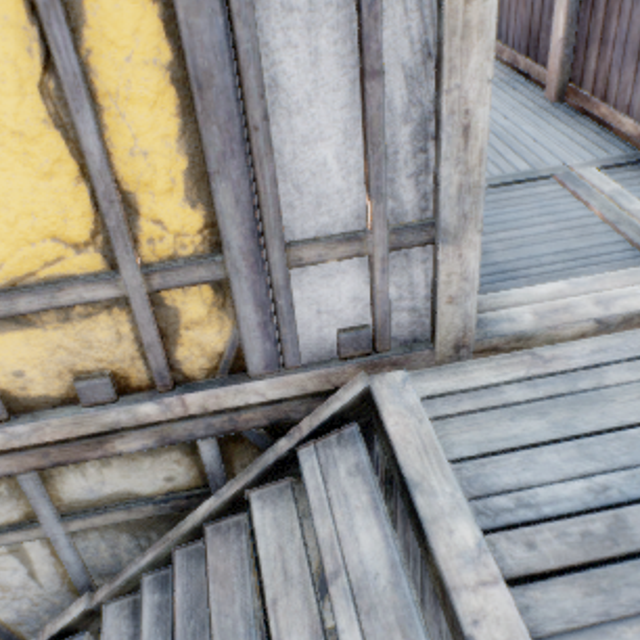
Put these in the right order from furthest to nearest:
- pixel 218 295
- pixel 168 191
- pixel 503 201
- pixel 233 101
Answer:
pixel 503 201
pixel 218 295
pixel 168 191
pixel 233 101

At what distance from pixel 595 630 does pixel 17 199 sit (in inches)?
86.3

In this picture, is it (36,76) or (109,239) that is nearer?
(36,76)

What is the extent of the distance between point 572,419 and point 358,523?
883 millimetres

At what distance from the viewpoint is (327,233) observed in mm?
2495

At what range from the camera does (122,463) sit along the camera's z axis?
9.46 ft

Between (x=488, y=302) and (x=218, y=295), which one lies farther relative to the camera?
(x=488, y=302)

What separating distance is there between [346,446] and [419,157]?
1138mm

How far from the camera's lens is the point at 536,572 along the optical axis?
1.97 m

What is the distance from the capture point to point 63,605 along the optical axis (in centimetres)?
335

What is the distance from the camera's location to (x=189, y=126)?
7.20 feet

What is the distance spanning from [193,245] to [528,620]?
163cm

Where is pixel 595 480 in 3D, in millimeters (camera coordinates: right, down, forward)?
(926, 544, 2240)

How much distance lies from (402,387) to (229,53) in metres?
1.36

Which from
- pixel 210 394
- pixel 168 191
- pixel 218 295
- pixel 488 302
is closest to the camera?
pixel 168 191

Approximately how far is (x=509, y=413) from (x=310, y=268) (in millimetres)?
933

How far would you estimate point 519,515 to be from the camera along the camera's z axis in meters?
2.15

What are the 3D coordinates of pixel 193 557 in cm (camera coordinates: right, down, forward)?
(-57, 107, 292)

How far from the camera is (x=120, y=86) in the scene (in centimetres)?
209

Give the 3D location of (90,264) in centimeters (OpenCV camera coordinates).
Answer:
(-82, -19, 239)

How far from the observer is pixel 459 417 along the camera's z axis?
2544 mm

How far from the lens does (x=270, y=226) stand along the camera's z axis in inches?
94.5

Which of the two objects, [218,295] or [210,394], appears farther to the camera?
[210,394]
